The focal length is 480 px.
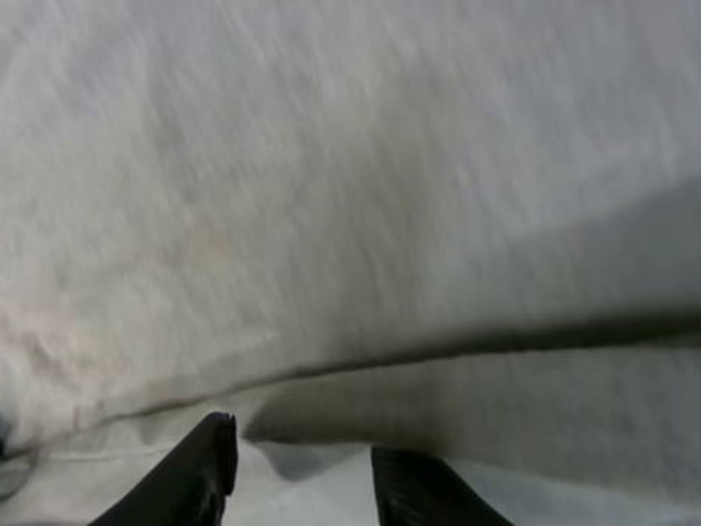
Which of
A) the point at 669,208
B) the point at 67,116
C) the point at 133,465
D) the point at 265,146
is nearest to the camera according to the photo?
the point at 669,208

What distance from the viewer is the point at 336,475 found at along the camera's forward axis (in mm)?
109

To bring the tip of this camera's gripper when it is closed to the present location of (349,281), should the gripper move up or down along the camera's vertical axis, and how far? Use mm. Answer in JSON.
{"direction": "up", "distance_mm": 31}

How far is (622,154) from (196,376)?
0.359 feet

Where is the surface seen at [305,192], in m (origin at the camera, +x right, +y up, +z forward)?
(-0.009, 0.015, 0.097)

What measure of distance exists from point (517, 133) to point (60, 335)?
15.1 cm

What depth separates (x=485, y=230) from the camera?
8.5 centimetres

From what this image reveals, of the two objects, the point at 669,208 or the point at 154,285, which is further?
the point at 154,285

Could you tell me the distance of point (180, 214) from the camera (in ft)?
0.37

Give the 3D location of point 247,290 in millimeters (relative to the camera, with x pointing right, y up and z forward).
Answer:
(-25, -6, 111)

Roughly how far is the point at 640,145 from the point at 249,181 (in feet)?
0.23

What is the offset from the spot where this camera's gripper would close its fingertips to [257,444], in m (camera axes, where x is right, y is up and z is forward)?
(-0.014, -0.011, 0.023)

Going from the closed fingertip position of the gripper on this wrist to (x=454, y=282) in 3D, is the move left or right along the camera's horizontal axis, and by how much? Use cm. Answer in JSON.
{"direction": "right", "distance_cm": 2.9}

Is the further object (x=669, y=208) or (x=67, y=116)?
(x=67, y=116)

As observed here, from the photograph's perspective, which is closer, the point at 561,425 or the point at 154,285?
the point at 561,425

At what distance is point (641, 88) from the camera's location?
71 mm

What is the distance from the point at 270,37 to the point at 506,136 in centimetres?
4.8

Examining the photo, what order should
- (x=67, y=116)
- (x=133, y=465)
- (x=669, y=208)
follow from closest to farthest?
(x=669, y=208), (x=67, y=116), (x=133, y=465)

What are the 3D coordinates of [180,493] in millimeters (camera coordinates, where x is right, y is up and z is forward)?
(-22, -30, 60)

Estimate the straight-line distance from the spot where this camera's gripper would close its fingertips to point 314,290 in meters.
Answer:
0.03

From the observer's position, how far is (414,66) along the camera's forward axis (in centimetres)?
8.2

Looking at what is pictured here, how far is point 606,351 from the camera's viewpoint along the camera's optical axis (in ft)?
0.27

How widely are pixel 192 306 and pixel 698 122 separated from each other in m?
0.11

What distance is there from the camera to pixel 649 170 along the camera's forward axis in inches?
2.90

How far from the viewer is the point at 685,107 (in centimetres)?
7.0

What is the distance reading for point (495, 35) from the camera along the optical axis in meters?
0.08

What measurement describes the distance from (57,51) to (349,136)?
8.5cm
